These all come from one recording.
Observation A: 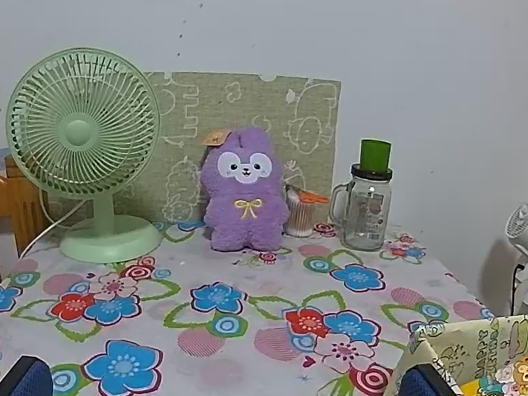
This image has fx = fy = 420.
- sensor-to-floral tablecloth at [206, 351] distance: 44 centimeters
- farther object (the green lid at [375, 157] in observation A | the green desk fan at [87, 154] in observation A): the green lid
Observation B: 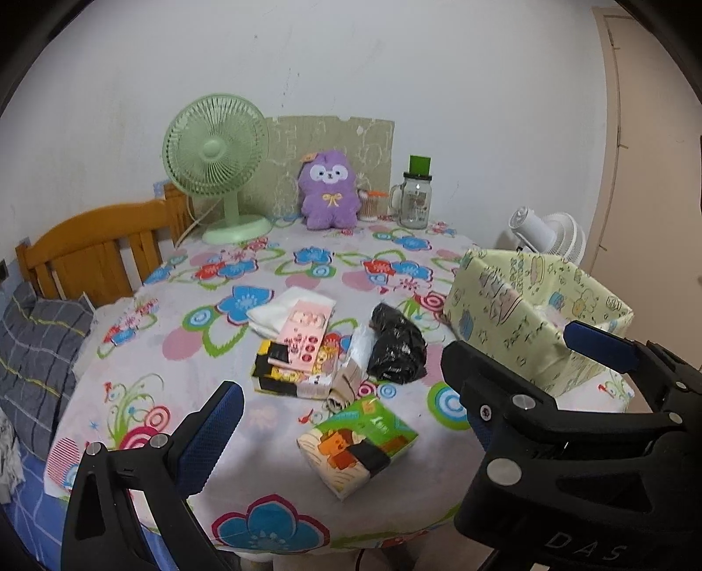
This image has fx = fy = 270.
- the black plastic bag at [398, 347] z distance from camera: 25 centimeters
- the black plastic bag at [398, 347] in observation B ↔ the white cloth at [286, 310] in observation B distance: 13 centimeters
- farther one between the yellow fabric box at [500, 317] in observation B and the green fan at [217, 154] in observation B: the green fan
